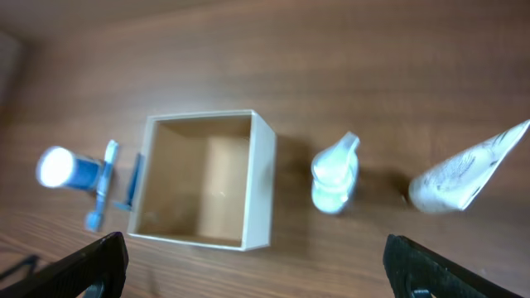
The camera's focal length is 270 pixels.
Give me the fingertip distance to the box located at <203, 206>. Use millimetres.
403 millimetres
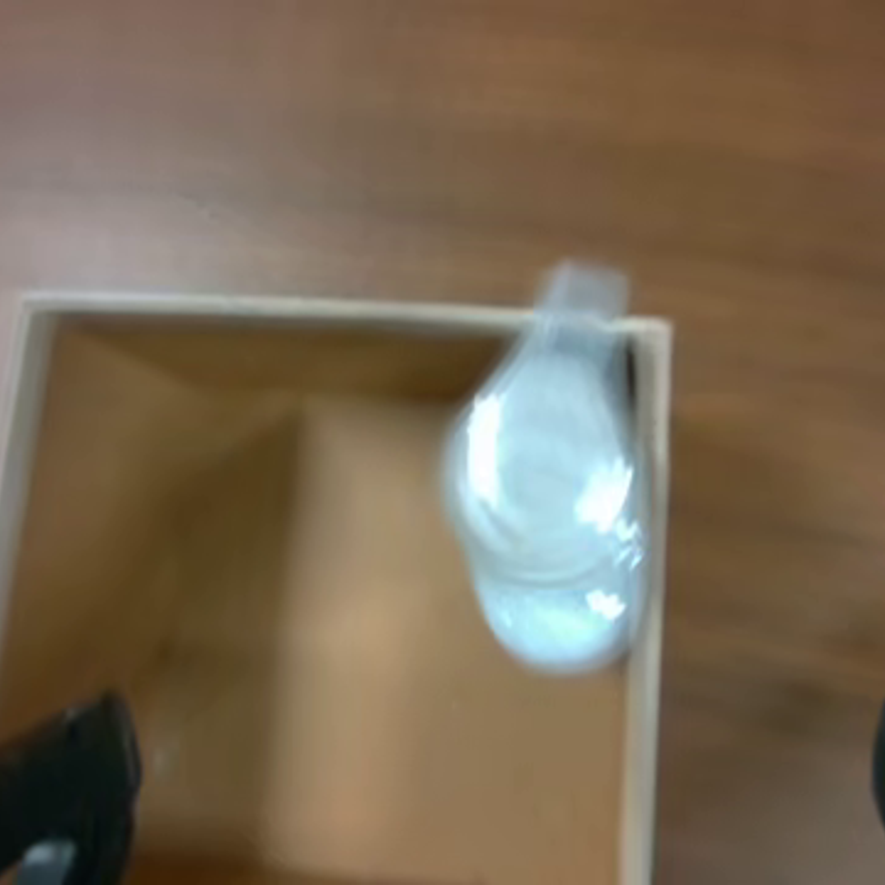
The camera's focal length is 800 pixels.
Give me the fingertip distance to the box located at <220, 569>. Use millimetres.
252 millimetres
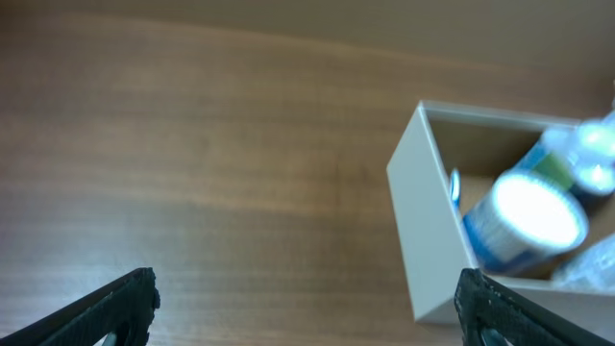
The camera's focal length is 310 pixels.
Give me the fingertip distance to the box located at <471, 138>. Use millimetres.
323 millimetres
